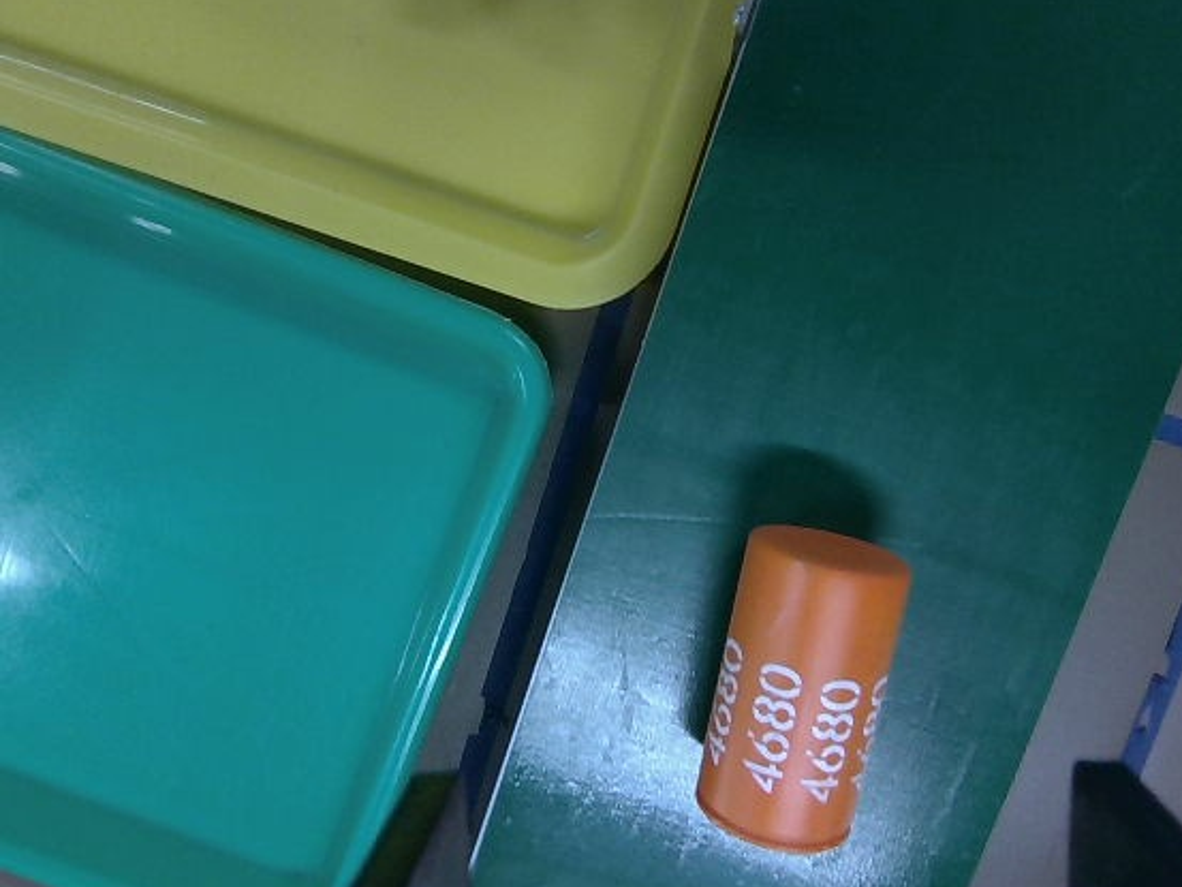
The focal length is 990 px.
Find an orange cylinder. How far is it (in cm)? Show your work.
Location: (819, 593)
Endpoints: (766, 844), (835, 535)
Size in pixels = sqrt((835 - 766)**2 + (844 - 535)**2) = 317 px
True size ~ 8.5 cm
Distance from the camera = focal length * true size / size in pixels = 990 * 8.5 / 317 = 26.5 cm
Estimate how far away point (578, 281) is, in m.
0.323
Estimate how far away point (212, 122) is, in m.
0.337
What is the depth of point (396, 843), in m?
0.125
